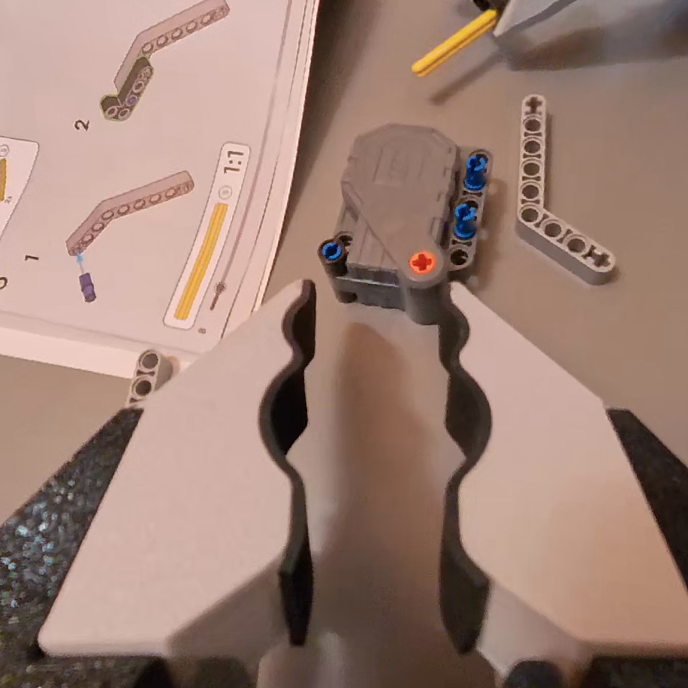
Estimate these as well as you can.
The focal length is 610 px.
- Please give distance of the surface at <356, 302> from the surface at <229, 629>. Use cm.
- 12.0 cm.
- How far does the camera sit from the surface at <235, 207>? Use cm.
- 19.5 cm.
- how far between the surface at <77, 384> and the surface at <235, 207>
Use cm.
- 7.2 cm.
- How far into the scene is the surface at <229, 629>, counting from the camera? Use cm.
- 6.7 cm.
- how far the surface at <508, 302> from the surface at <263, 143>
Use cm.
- 9.3 cm.
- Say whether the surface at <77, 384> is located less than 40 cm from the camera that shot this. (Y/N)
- Y.
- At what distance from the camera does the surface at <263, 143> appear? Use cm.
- 19.5 cm.
